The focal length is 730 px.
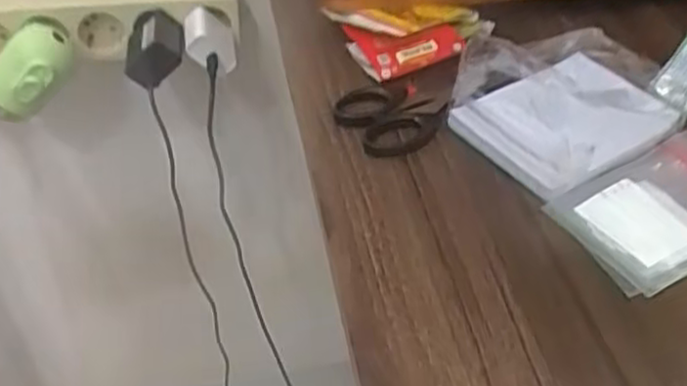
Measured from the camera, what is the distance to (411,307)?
0.33 meters

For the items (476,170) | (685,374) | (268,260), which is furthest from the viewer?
(268,260)

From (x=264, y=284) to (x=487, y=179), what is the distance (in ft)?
2.20

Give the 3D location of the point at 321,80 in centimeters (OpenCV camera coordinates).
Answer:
(-1.4, -7.0, 46.4)

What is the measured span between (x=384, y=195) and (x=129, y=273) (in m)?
0.55

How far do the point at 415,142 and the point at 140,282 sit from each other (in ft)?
1.78

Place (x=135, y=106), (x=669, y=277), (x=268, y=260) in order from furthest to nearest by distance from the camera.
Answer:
(x=268, y=260) → (x=135, y=106) → (x=669, y=277)

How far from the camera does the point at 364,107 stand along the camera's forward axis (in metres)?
0.43

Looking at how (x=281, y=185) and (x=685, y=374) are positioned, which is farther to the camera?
(x=281, y=185)

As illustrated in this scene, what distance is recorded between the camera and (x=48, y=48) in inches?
23.91

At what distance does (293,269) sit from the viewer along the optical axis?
1.00 meters

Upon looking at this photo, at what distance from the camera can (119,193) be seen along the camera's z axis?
79.7 cm

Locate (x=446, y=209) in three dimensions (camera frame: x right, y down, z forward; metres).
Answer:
(0.052, 0.008, 0.371)

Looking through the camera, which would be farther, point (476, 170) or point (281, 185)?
point (281, 185)

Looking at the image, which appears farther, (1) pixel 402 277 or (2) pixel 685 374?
(1) pixel 402 277

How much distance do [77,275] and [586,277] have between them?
65.8cm

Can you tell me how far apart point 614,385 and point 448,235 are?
0.344 feet

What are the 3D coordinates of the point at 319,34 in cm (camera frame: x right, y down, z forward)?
(-1.6, -10.6, 49.5)

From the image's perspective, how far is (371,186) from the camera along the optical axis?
0.39m

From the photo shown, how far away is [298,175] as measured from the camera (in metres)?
0.88

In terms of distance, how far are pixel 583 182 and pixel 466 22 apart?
156 mm

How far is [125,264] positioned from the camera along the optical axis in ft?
2.79

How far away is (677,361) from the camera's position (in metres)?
0.30
